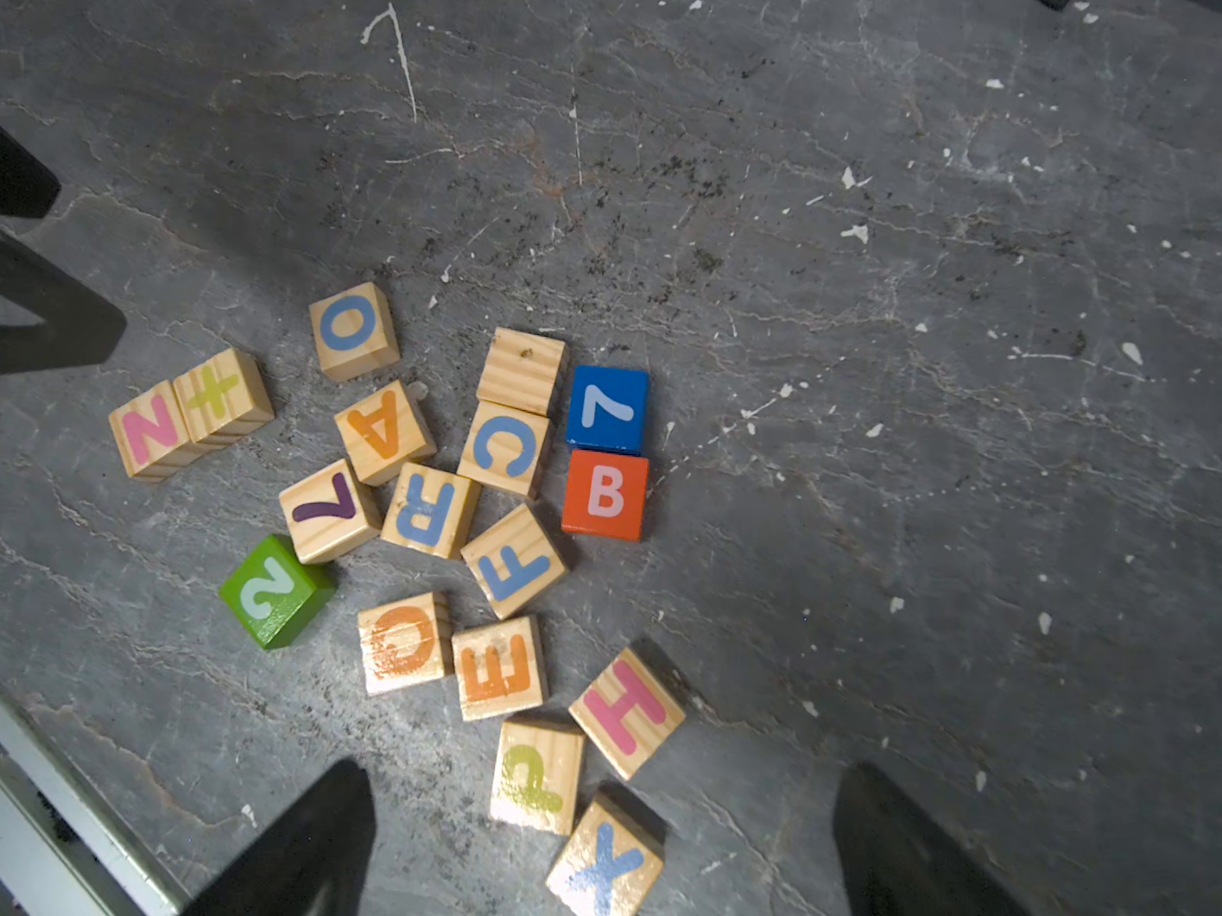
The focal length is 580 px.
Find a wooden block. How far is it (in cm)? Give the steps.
Pixel: (513, 558)
Edges: (480, 584), (549, 538)
Apparent span = sqrt((549 - 480)**2 + (584 - 538)**2) = 83 px
Actual span ~ 3.0 cm
Depth = focal length * actual span / apparent span = 580 * 3.0 / 83 = 21.0 cm
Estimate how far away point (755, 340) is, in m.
0.24
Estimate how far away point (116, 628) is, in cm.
24.1
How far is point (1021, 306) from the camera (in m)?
0.23
